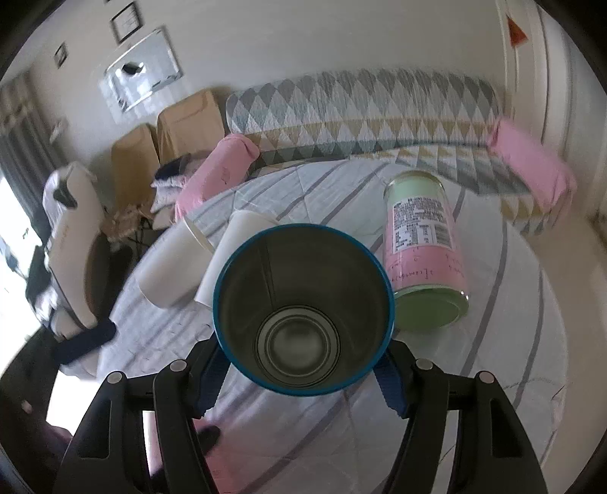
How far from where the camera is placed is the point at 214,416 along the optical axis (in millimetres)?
152

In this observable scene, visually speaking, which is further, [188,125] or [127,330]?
[188,125]

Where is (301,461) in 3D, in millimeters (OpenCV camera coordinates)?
(2, 141, 119)

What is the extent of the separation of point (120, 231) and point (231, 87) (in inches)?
46.23

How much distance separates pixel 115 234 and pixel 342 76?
171.0cm

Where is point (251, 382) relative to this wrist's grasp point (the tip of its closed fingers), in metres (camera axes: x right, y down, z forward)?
(-0.040, 0.062, 0.040)

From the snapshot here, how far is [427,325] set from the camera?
151 mm

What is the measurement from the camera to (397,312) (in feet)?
0.480

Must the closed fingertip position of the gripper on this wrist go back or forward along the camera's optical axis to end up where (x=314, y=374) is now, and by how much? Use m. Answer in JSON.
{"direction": "back", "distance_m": 0.019}

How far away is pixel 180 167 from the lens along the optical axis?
110.9 cm

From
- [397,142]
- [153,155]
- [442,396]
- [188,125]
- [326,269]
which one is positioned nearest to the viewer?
[442,396]

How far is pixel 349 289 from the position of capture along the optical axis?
104mm

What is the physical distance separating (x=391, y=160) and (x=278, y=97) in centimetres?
64.9

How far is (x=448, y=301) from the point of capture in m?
0.122

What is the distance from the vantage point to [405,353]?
7.9 cm

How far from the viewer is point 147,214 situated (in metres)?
1.154

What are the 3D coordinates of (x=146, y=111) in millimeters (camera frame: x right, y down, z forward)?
(-1070, -1044, 1126)

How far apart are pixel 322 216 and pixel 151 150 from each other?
5.350 ft

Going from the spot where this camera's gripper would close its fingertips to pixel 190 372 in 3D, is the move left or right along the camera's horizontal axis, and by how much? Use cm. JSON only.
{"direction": "left", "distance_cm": 3.9}

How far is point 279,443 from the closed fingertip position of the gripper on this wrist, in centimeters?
9.8

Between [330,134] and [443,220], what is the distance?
1095mm

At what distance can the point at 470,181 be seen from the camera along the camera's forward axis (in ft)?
2.515

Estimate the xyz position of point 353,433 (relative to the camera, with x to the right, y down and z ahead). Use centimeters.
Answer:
(3.8, 12.0, 12.7)

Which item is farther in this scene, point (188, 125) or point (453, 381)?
point (188, 125)

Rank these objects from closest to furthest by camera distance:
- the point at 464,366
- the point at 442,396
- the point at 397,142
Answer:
the point at 442,396 → the point at 464,366 → the point at 397,142

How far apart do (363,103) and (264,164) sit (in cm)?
62.9

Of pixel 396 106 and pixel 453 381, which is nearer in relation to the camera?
pixel 453 381
